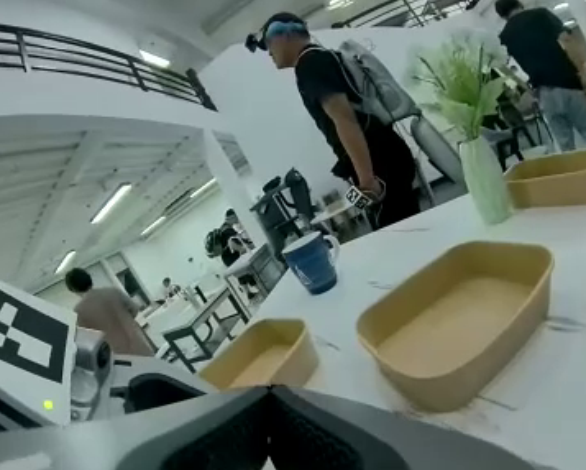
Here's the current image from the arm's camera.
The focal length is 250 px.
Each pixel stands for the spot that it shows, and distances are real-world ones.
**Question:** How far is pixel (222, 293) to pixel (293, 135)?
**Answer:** 2.56 m

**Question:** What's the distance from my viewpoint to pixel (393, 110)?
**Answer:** 1.03 m

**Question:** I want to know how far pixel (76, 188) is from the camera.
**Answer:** 2.64 m

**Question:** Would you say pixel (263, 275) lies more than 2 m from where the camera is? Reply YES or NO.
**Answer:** YES

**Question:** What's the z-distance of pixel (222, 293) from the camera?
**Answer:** 2.28 m

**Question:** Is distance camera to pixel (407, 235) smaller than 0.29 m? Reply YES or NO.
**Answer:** NO

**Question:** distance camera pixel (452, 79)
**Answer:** 0.29 m

